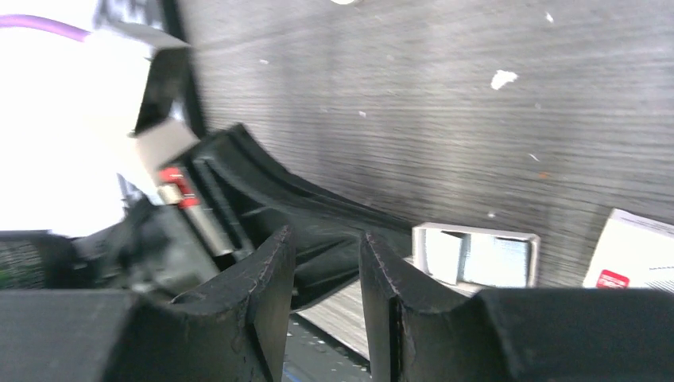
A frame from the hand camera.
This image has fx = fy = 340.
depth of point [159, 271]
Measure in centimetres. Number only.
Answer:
17.8
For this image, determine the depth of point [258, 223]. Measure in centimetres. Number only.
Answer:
17.6
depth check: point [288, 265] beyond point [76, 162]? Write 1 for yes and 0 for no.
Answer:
0
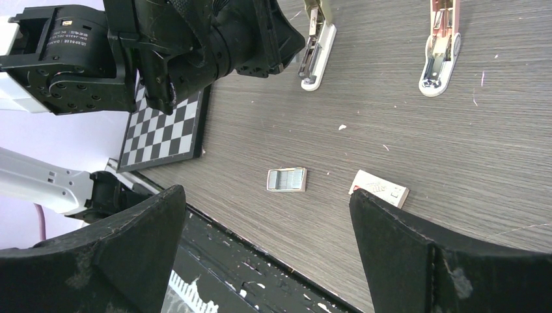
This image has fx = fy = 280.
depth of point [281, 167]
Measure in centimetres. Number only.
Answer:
40.9
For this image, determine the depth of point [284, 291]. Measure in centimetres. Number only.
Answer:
35.1
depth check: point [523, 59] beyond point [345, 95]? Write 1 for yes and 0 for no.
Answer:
0
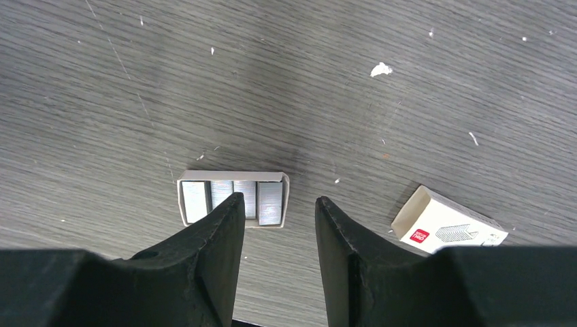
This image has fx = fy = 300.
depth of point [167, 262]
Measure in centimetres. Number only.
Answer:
6.7
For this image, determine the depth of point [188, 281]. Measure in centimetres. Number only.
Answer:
6.1
